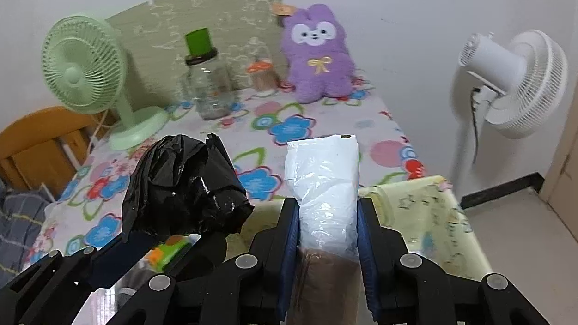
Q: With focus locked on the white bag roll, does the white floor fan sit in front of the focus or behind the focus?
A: Behind the focus.
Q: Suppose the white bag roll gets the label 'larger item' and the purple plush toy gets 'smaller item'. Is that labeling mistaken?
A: Yes.
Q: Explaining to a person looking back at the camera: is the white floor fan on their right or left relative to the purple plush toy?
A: Left.
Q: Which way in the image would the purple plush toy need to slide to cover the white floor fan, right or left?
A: Right.
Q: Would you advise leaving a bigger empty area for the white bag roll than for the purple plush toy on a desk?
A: No.
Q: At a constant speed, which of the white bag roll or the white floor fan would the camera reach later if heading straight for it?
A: The white floor fan.
